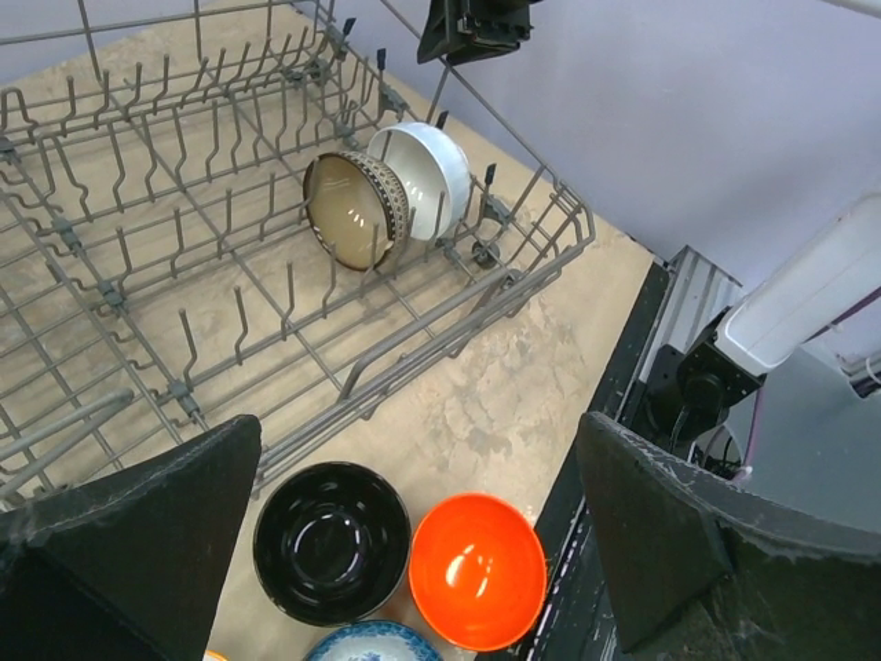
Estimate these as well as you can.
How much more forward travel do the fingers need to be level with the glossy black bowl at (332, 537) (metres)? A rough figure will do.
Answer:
0.09 m
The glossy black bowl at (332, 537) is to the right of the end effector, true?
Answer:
no
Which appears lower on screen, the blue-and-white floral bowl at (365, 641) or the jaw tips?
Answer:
the blue-and-white floral bowl at (365, 641)
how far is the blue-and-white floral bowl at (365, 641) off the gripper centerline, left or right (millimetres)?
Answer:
left by 50 mm
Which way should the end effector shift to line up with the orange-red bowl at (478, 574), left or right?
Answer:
right
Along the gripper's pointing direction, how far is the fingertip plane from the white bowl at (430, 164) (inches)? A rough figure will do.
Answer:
15 in
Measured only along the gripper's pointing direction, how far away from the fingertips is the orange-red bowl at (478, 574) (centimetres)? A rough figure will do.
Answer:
7 cm
